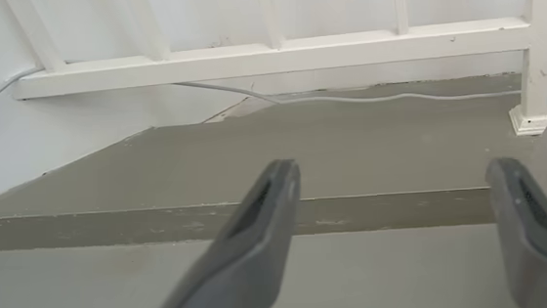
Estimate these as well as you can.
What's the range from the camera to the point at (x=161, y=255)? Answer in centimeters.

83.1 cm.

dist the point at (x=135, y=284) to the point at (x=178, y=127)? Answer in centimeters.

33.7 cm.

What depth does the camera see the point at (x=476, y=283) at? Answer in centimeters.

60.1 cm.

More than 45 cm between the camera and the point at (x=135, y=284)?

Yes.

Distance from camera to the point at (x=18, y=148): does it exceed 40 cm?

Yes.

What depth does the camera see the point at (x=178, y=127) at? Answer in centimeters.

101.7 cm.

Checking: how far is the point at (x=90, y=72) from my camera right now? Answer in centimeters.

84.5 cm.

